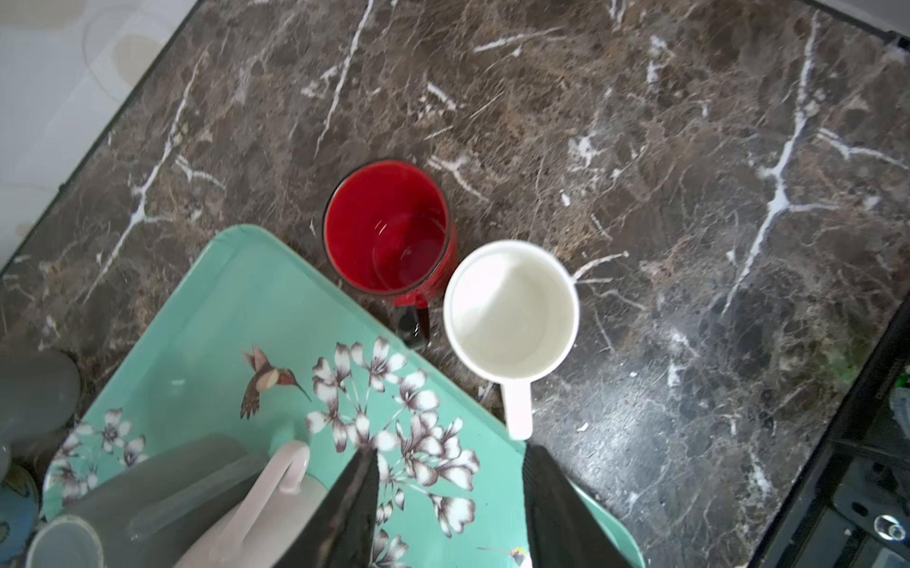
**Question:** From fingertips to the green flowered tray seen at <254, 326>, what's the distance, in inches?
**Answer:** 10.7

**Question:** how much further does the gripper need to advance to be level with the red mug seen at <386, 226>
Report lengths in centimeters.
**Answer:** 20.7

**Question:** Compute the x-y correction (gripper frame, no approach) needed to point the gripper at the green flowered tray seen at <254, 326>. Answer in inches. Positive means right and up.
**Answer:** -7.2, -3.1

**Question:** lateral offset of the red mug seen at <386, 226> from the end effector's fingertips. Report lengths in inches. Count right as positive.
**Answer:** -2.2

